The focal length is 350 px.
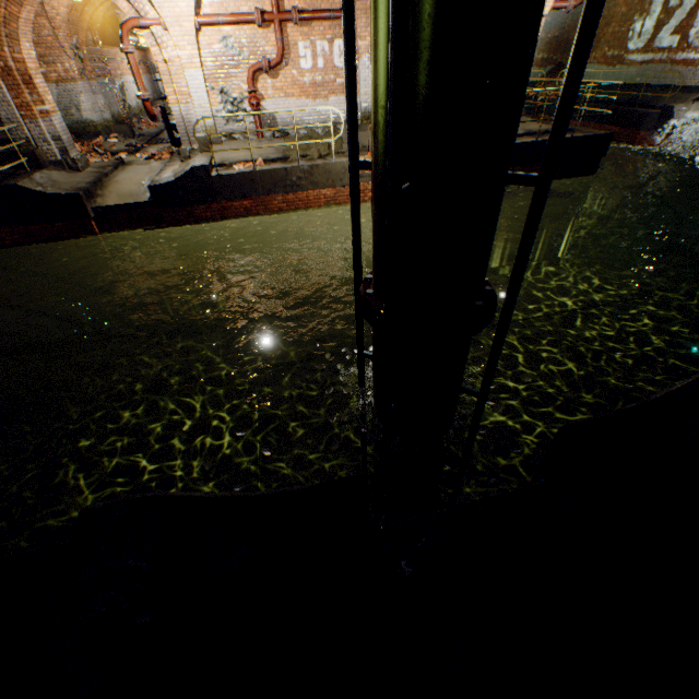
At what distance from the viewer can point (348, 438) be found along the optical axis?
913cm

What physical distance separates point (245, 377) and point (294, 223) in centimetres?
503

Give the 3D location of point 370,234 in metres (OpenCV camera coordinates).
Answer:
(0.70, -3.78, 11.47)

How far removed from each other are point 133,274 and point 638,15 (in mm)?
24674

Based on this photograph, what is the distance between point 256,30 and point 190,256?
647 cm

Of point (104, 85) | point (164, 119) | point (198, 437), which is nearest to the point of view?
point (198, 437)

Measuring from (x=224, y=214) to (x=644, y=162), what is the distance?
17525 mm

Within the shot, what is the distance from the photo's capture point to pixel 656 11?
1551 centimetres

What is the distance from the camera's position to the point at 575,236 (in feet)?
56.7

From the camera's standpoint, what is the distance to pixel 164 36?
30.2 feet

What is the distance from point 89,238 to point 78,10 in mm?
9861

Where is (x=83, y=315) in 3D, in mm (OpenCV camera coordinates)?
(-8465, -1095, 11125)

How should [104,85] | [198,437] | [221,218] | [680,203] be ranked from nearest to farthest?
[198,437]
[221,218]
[680,203]
[104,85]

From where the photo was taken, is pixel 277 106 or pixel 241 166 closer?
pixel 241 166

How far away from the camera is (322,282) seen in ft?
40.5

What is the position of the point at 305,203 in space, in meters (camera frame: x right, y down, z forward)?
(-1.34, -4.42, 10.59)

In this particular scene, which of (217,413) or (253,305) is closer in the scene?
(217,413)

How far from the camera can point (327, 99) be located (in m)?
11.0

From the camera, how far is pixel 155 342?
38.1 feet

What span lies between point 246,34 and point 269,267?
20.6 ft

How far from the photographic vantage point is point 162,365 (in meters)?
11.2

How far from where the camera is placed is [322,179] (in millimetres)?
10227

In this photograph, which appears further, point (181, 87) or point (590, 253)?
point (590, 253)
